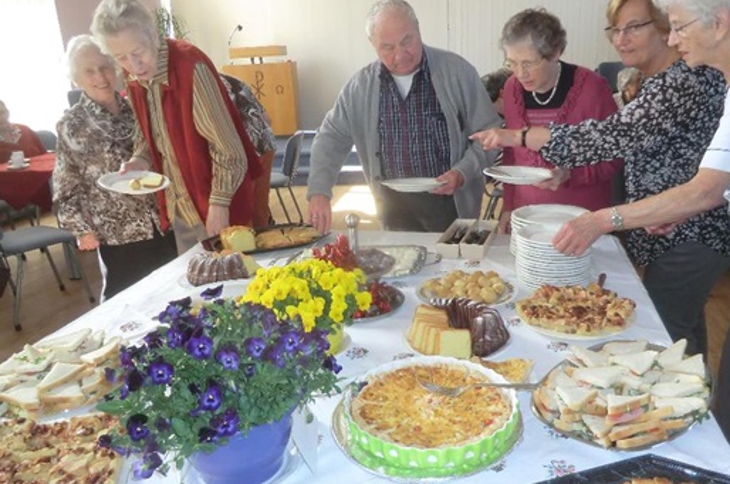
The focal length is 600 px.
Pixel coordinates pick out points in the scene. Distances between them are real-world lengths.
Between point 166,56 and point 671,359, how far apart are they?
1.84 m

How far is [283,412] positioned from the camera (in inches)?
34.8

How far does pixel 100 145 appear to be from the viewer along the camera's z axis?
2432mm

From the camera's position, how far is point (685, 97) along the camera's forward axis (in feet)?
5.40

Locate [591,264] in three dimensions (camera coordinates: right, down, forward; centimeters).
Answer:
(69, 7, 181)

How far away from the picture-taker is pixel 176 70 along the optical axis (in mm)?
2120

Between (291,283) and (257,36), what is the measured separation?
25.0 feet

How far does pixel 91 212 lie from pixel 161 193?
1.06ft

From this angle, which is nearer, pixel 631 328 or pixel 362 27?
pixel 631 328

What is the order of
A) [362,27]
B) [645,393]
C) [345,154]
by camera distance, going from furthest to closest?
[362,27] → [345,154] → [645,393]

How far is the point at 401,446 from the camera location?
92cm

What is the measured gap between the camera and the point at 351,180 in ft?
24.3

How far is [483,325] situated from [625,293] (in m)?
0.52

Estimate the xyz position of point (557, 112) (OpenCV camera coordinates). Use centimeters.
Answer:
(70, -47, 217)

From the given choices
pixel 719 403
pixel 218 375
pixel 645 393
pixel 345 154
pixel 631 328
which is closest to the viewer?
pixel 218 375

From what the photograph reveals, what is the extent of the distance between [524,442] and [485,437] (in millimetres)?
146

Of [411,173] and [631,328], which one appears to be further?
[411,173]

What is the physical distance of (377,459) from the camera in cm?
96

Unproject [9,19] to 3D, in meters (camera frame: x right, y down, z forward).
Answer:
(-3.70, -2.32, 6.36)

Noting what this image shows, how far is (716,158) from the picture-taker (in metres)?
1.35

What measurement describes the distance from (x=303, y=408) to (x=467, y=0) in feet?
23.9

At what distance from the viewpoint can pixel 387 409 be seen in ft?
3.42
